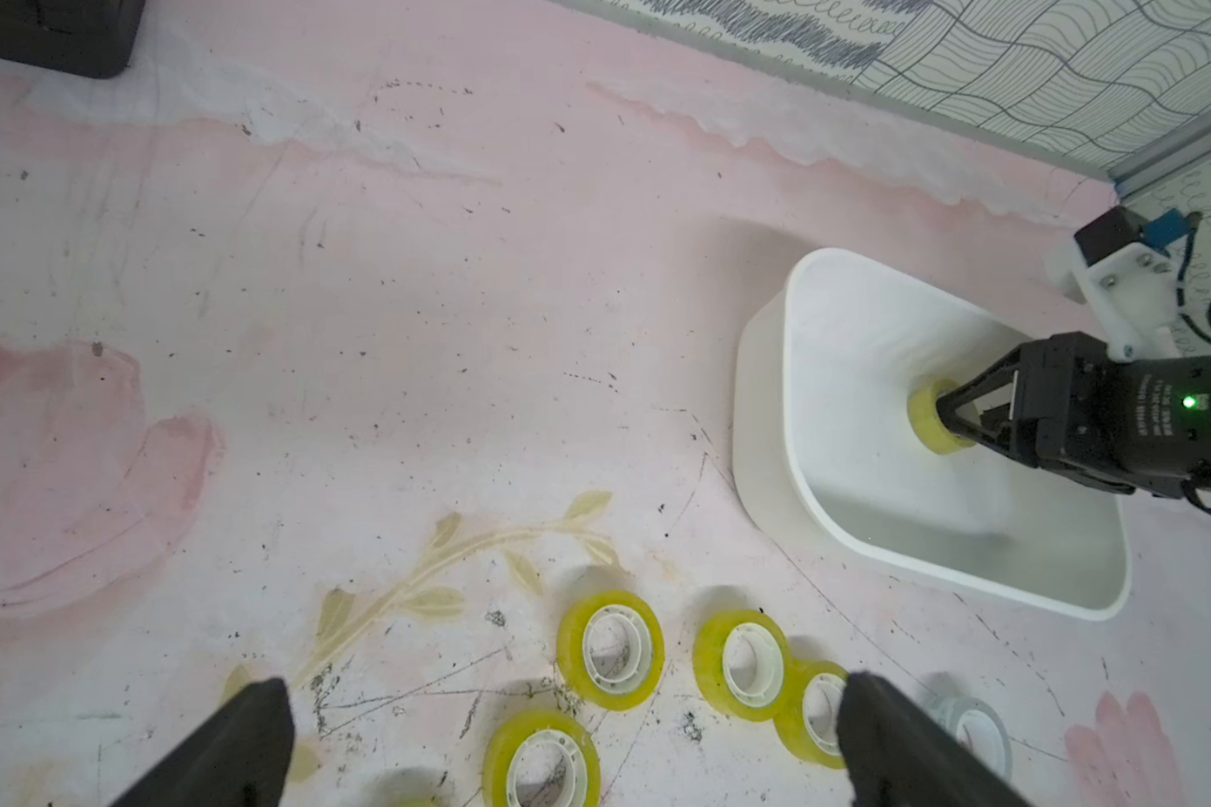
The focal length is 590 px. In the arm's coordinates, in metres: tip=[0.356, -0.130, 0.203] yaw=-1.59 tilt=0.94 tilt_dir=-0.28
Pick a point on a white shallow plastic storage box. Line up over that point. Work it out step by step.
White shallow plastic storage box: at (761, 379)
Spot straight below the gripper: (425, 685)
Offset right in the image ≈ 0.161 m
Offset up in the image ≈ 0.139 m
Image right, in the arm's axes = (cos(yaw), sin(yaw)) = (cos(-1.59), sin(-1.59)) = (-0.019, -1.000)
Image up, in the arm's axes = (-sin(yaw), cos(yaw)) = (1.000, -0.019)
Move = offset right · image right + offset up · image up = 0.161 · (-0.019, -1.000) + 0.139 · (1.000, -0.019) = (0.136, -0.164) m
Goal = tip + move = (0.356, -0.130) + (0.136, -0.164) = (0.492, -0.294) m
Length of the move = √(0.136² + (-0.164)²) = 0.213 m
Already lined up (within 0.02 m)? 0.213 ≥ 0.02, so no
